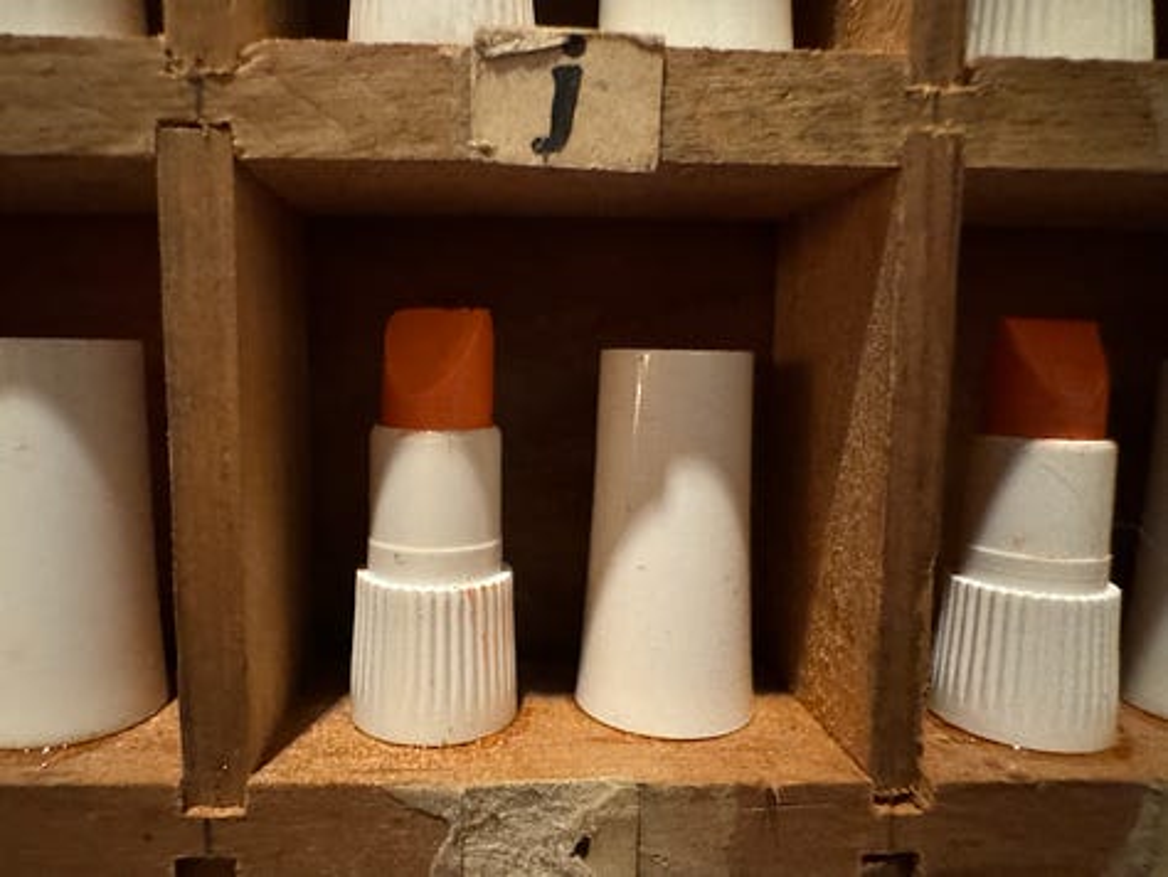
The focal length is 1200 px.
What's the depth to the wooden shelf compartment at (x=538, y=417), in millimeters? ~104 millimeters
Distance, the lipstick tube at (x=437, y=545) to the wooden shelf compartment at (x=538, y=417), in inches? ~0.8 inches
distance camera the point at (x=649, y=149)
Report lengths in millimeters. ~78 millimeters
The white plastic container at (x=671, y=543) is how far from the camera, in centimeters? ~8.8 centimeters
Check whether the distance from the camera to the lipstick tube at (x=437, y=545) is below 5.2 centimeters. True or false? false
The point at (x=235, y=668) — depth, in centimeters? ~8.0 centimeters
